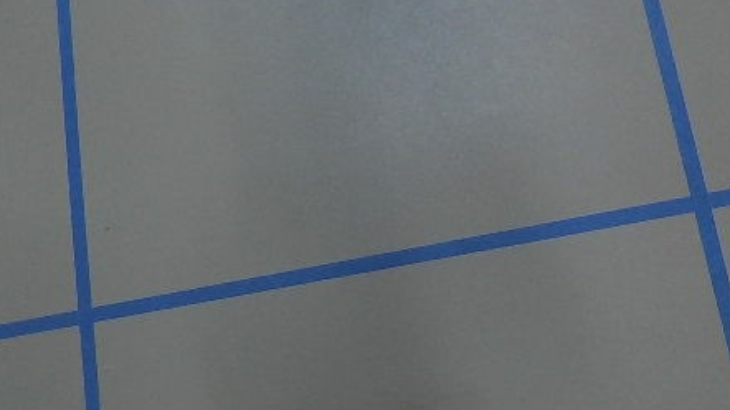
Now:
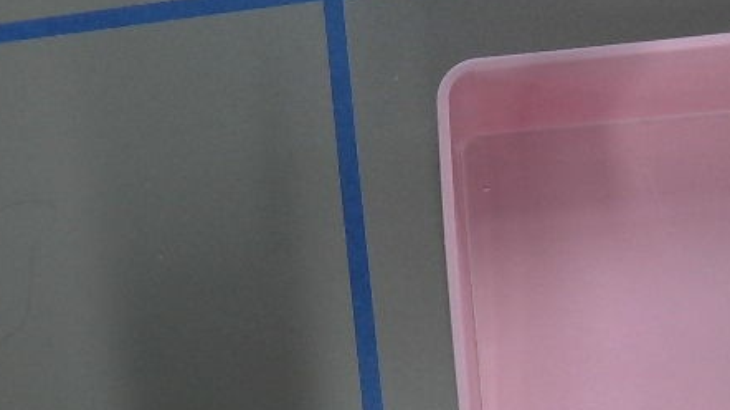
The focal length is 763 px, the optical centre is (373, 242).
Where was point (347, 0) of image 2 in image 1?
[717, 211]
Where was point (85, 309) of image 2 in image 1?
out of view
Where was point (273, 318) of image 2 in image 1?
out of view
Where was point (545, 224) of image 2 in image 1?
out of view
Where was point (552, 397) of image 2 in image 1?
out of view
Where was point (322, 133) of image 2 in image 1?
[711, 323]
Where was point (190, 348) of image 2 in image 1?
out of view
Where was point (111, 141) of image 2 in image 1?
[523, 340]
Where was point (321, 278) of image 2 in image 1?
out of view
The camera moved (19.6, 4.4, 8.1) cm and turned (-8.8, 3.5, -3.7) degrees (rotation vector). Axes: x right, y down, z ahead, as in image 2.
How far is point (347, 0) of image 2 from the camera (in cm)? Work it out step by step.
Same point in image 1: (717, 211)
Lens distortion: small
Without the rotation = (717, 211) rotated by (8.8, -3.5, 3.7) degrees = (672, 115)
Parallax in x = 672 - 347 = 325 px
Pixels from centre = 672 - 373 = 299 px
Depth = (focal length * move right - pixels from centre * move ahead) / parallax = (763 * 19.6 - 299 * 8.1) / 325 = (14954.8 - 2421.9) / 325 = 12532.9 / 325 = 38.6 cm
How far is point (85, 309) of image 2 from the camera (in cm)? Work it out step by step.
Same point in image 1: out of view, so can't triangulate
Depth ~ 39.2 cm
